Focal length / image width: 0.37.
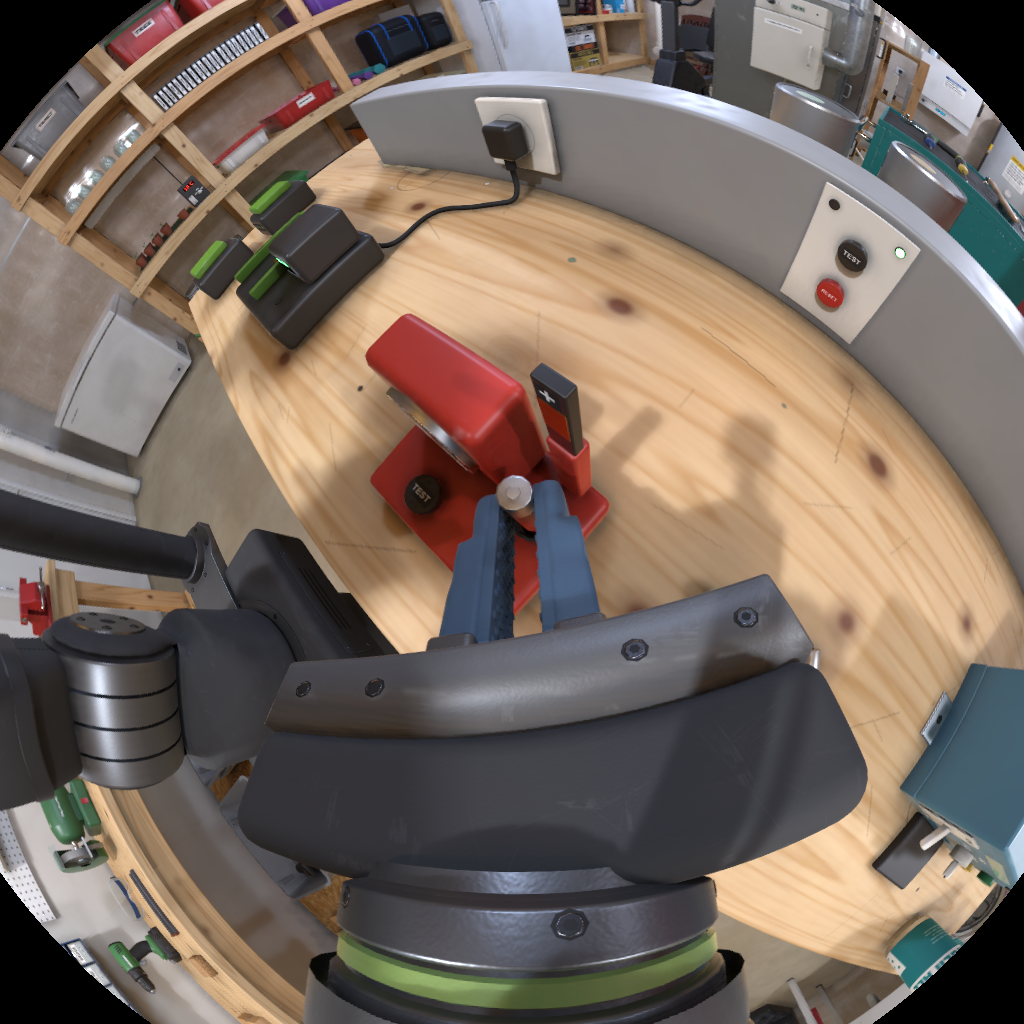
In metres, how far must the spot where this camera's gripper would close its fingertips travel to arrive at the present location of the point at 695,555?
0.12

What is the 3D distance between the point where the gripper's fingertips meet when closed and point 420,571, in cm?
11.0

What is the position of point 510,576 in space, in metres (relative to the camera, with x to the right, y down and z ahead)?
(-0.001, 0.022, 0.129)

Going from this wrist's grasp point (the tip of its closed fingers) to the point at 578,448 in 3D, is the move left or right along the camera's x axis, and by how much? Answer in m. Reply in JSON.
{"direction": "right", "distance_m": 0.020}

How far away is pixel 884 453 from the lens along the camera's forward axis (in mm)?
178

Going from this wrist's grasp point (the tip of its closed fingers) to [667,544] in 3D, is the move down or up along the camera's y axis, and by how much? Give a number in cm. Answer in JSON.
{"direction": "down", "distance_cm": 2.0}

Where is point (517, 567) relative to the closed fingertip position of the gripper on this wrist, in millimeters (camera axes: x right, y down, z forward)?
(-2, 32, 48)

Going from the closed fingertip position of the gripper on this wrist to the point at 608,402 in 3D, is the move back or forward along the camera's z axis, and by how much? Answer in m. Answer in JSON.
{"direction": "forward", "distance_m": 0.077}

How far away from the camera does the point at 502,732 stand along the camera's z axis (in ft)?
0.18

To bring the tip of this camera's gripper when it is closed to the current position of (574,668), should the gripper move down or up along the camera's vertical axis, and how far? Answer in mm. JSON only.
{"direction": "down", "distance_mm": 28}

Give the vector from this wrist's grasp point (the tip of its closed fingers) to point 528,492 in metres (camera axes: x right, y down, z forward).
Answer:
(0.001, -0.006, -0.017)

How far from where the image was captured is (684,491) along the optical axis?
0.21 metres

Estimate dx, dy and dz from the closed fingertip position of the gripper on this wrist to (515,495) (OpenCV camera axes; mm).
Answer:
(-4, -4, -18)

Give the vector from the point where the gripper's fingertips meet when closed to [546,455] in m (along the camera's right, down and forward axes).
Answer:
(0.015, -0.031, 0.058)

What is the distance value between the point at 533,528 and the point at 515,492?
0.135ft

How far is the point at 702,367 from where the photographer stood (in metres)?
0.22

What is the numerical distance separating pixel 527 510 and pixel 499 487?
1.4cm

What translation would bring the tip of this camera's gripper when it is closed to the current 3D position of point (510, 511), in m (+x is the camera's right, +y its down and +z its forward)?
(-0.005, 0.001, -0.016)

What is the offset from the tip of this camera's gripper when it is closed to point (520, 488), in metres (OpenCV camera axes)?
(-0.002, -0.007, -0.016)
